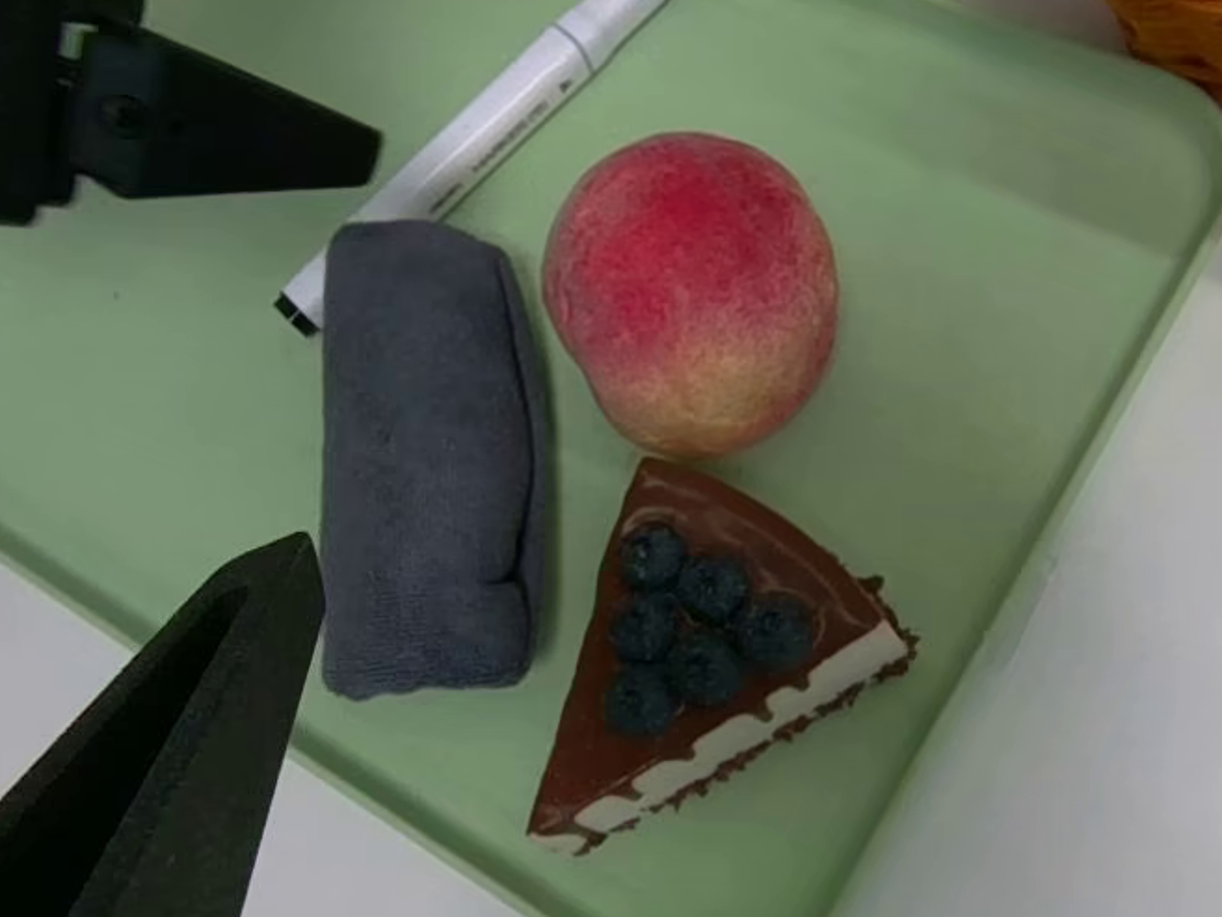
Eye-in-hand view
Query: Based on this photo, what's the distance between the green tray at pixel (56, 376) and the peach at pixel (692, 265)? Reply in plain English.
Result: Around 230 mm, point to point.
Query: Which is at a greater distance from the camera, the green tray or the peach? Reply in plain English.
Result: The green tray is further.
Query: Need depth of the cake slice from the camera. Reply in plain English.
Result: I'd estimate 259 mm.
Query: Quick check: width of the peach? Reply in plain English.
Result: Just about 66 mm.
